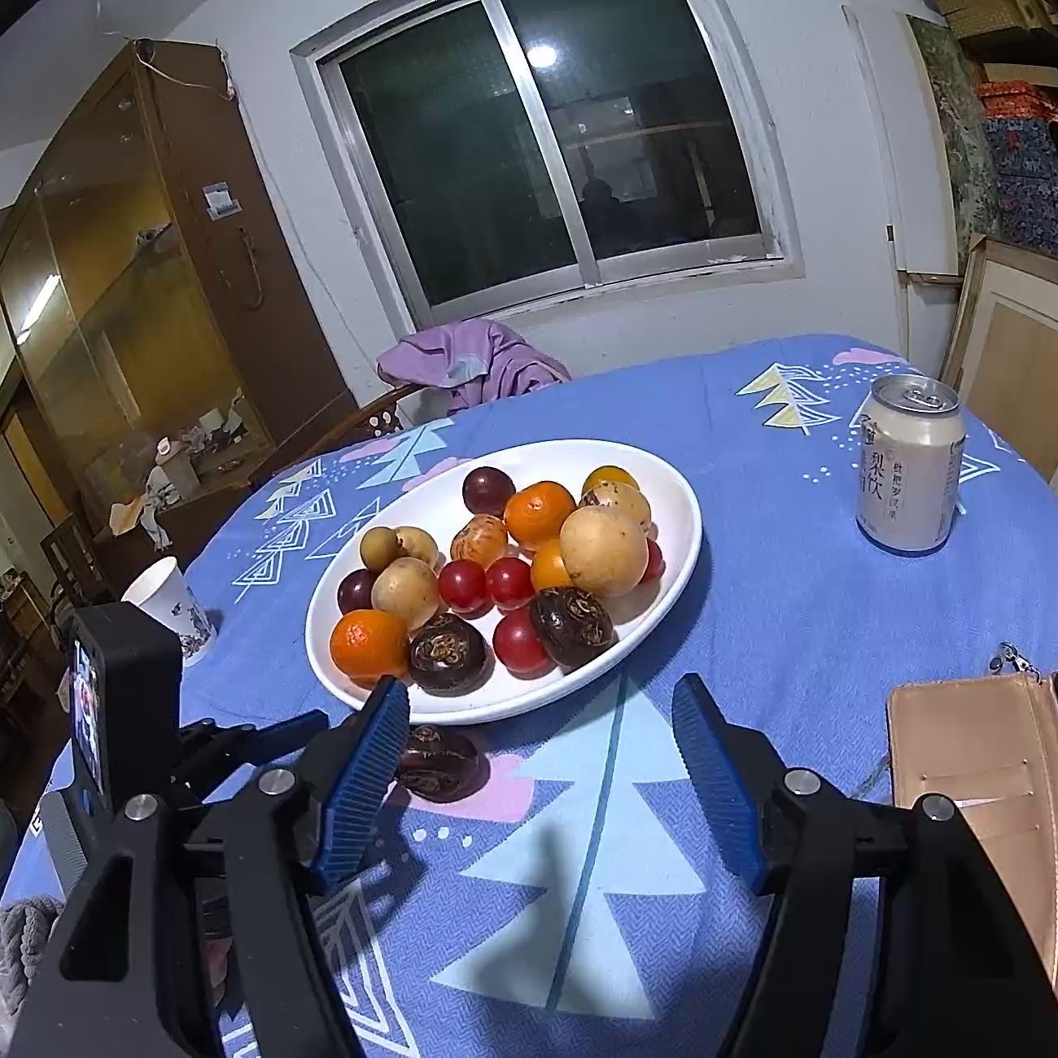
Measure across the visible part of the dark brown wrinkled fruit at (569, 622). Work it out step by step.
Actual size: about 3.2 cm
Edge pixels: (542, 641), (599, 603)
Size in the image = sqrt((599 - 542)^2 + (641 - 603)^2) = 69 px
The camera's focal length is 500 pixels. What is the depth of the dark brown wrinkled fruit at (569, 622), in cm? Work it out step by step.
Depth = focal length * actual size / size in the image = 500 * 3.2 / 69 = 23.2 cm
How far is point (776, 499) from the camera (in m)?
0.313
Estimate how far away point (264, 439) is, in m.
1.150
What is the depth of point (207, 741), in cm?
20.4
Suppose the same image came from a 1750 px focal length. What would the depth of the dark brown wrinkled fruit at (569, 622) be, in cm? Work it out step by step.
Depth = focal length * actual size / size in the image = 1750 * 3.2 / 69 = 81.2 cm
